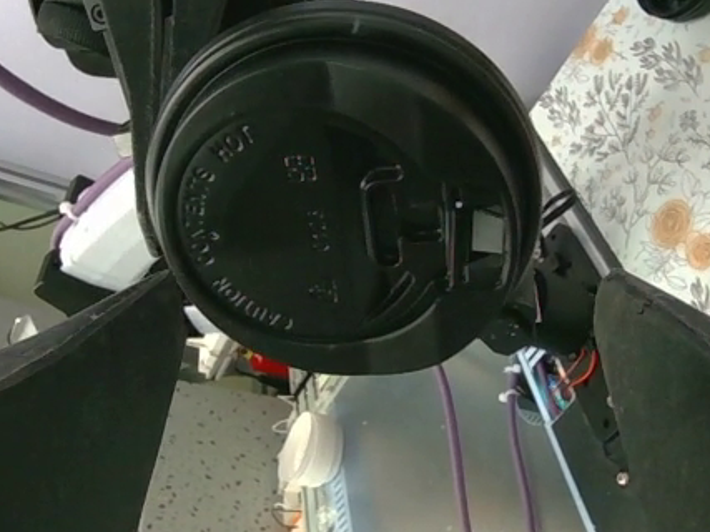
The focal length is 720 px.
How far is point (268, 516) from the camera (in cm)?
233.4
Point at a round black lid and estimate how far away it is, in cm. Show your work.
Pixel: (343, 185)
Edge pixels: (148, 187), (539, 187)
Apparent size = 539 - 148 = 391 px
True size ≈ 8.2 cm
Depth = focal length * true size / apparent size = 720 * 8.2 / 391 = 15.1 cm
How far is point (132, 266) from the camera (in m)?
0.480
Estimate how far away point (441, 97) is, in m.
0.137
